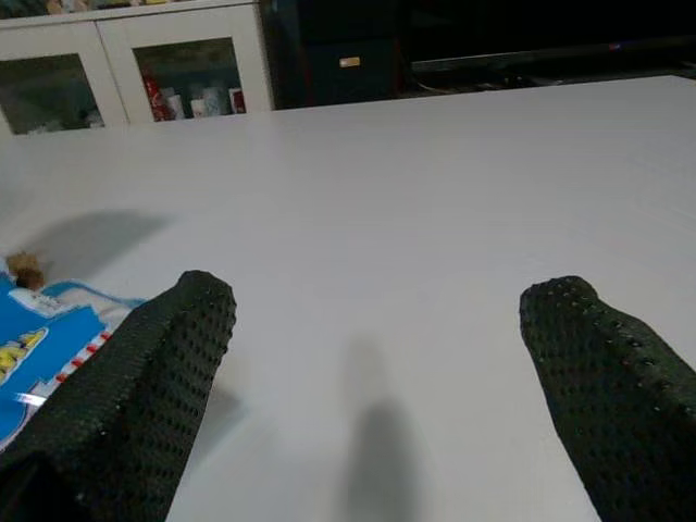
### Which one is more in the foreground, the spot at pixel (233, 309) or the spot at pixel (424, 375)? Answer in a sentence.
Out of the spot at pixel (233, 309) and the spot at pixel (424, 375), closest to the camera is the spot at pixel (233, 309).

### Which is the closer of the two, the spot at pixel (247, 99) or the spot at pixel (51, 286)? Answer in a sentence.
In the comparison between the spot at pixel (247, 99) and the spot at pixel (51, 286), the closer to the camera is the spot at pixel (51, 286).

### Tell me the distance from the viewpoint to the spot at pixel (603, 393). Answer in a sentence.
The distance from the camera to the spot at pixel (603, 393) is 7.3 cm.

